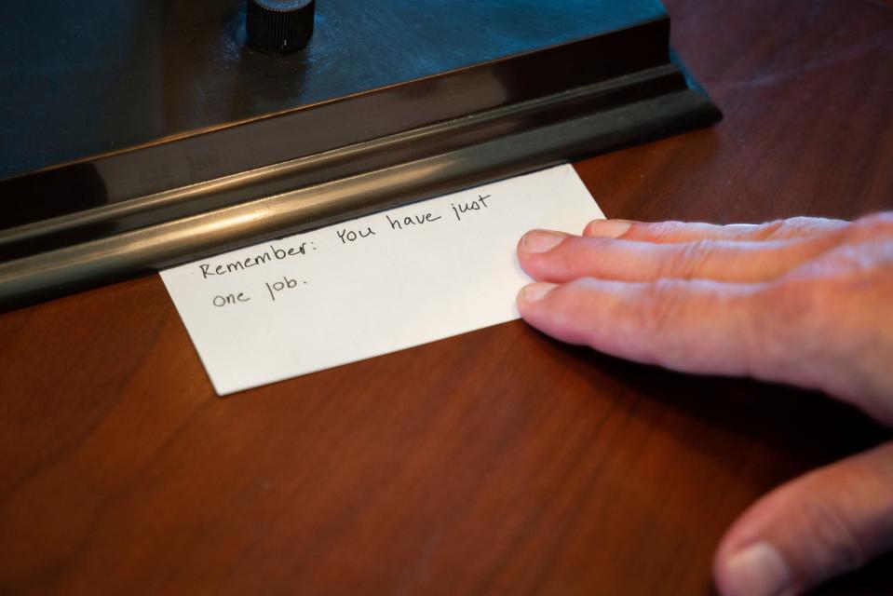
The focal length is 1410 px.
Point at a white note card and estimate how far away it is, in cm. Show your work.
Location: (370, 280)
Opposite edges: (191, 336), (597, 206)
Span in the image = √((597 − 191)² + (336 − 206)²) = 426 px
True span ≈ 12.4 cm
Depth = focal length × true span / span in the image = 1410 × 12.4 / 426 = 41.0 cm
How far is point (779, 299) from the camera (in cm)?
36.4
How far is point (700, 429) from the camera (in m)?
0.382
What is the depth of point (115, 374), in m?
0.387
